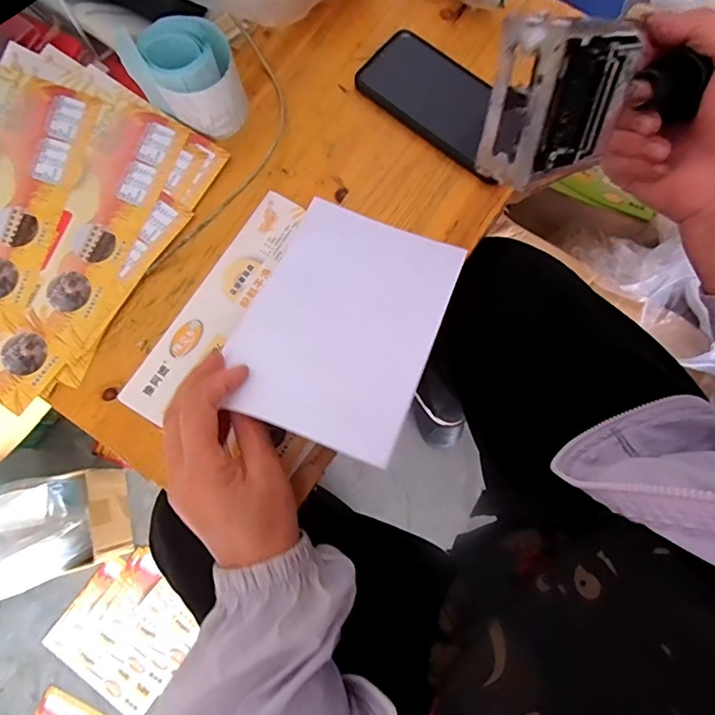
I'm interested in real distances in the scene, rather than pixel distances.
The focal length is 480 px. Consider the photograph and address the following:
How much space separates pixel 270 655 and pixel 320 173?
0.363m

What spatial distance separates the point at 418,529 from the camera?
2.803 feet

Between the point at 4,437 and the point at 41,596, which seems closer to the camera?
the point at 4,437

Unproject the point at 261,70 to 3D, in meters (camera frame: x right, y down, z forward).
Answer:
(-0.089, -0.266, 0.442)

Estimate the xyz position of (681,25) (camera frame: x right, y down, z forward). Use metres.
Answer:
(0.177, -0.181, 0.263)

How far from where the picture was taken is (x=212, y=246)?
1.325 ft

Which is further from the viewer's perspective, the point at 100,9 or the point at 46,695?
the point at 46,695

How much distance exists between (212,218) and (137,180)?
7.9 cm

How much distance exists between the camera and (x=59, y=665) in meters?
0.790

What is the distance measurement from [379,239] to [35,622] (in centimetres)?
91.5

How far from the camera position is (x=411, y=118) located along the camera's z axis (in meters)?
0.429

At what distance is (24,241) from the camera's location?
15.16 inches

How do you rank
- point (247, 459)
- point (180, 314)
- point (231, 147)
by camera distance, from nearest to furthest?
point (247, 459) < point (180, 314) < point (231, 147)

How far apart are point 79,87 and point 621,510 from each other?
19.80 inches

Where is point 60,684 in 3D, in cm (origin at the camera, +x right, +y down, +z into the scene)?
(-48.8, 53.8, 78.2)

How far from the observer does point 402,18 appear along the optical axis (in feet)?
1.525

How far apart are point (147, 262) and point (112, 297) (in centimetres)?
4.0

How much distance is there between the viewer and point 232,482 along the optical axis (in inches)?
10.85

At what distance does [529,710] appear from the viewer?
8.03 inches

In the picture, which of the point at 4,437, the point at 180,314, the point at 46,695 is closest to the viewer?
the point at 180,314

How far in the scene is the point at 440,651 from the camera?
34.6cm

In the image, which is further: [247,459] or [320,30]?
[320,30]

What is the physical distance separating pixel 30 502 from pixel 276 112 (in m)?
0.686
